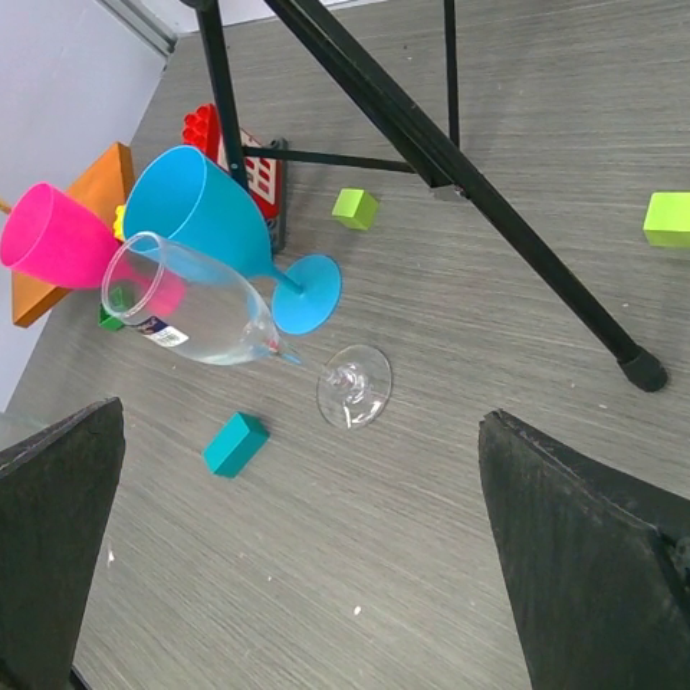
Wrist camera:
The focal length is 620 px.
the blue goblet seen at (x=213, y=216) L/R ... left
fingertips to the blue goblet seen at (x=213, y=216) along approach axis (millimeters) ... 245
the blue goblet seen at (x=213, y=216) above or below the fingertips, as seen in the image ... above
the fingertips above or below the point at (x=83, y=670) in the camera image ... above
